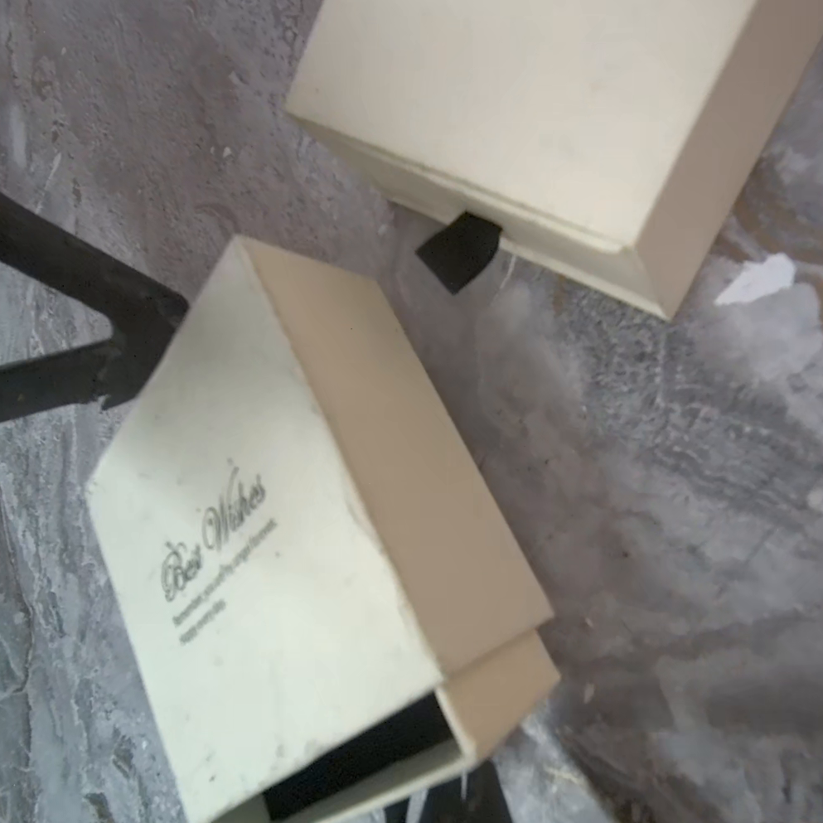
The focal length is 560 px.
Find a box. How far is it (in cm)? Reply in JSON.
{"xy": [336, 608], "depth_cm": 9.1}
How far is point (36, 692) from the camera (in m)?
0.21
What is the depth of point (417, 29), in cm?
9.5
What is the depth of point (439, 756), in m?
0.09
